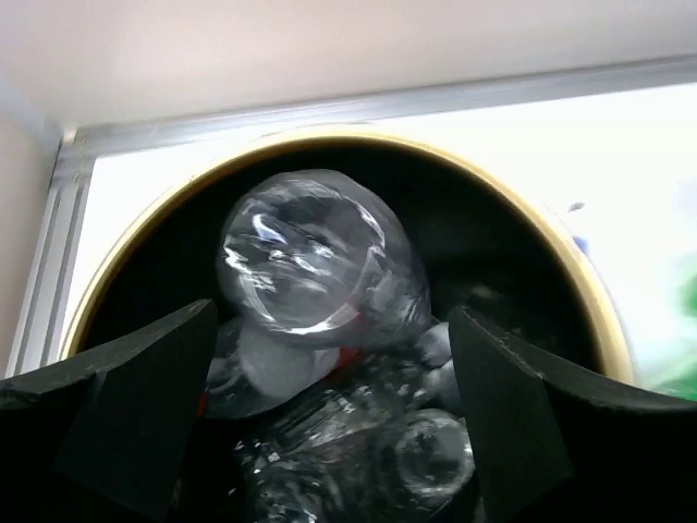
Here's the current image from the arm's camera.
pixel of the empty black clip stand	Empty black clip stand not visible.
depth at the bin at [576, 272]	0.171 meters.
